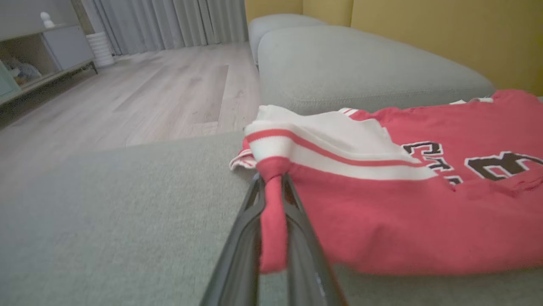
distance camera to the spot at pixel (313, 40) (m) = 0.810
the garment at (403, 204) range from camera (m) = 0.124
estimated 3D distance, the spot at pixel (455, 69) to the garment at (403, 204) (m) = 0.595
the spot at pixel (266, 35) camera depth (m) = 1.194
range to the spot at pixel (184, 191) (m) = 0.194
lens-to-spot at pixel (236, 15) distance (m) = 2.875
